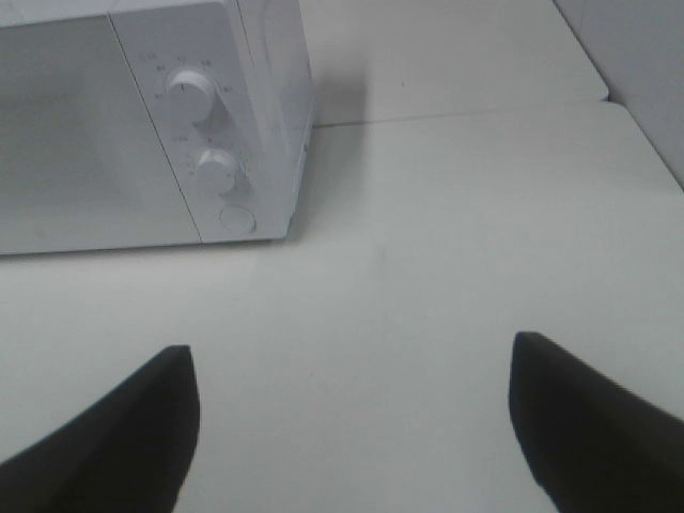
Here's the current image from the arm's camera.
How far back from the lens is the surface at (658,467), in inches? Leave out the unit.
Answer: 2.9
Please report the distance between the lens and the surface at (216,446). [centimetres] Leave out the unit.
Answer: 40.2
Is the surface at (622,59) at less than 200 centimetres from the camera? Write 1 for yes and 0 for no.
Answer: 1
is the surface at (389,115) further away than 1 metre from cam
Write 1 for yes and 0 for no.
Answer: 0
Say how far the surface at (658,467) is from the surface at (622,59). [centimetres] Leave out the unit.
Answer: 74.5
